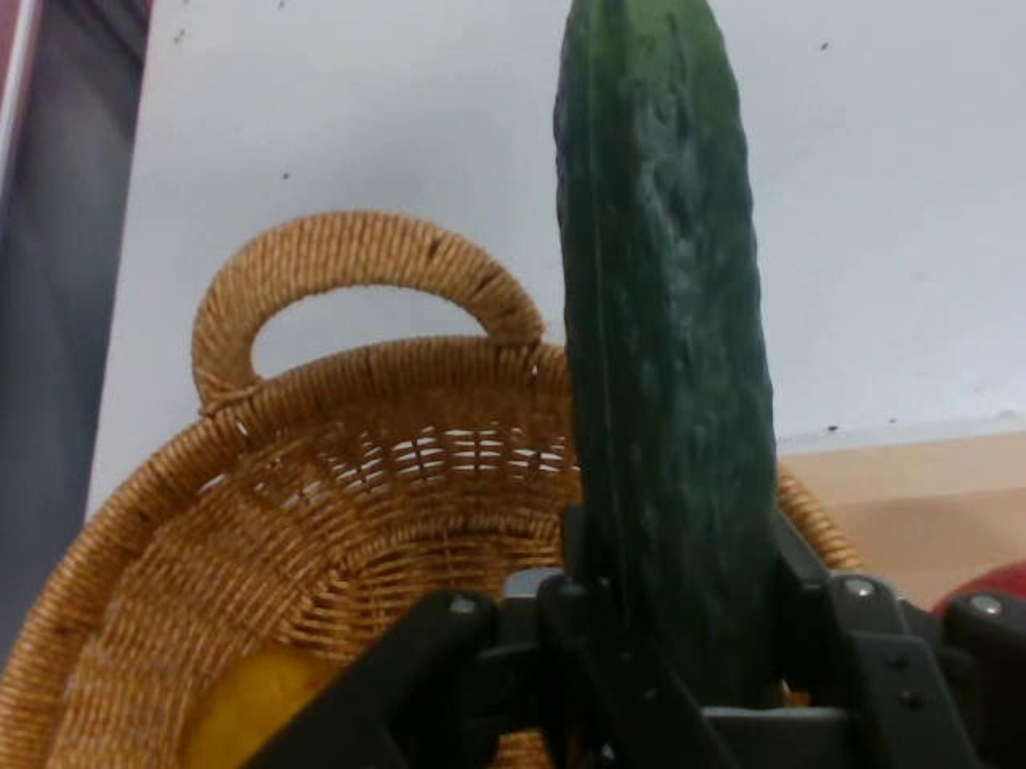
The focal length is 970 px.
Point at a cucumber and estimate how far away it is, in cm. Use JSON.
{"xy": [666, 354], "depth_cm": 13.6}
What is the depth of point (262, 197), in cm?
43.1
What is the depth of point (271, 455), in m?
0.321
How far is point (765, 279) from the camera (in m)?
0.376
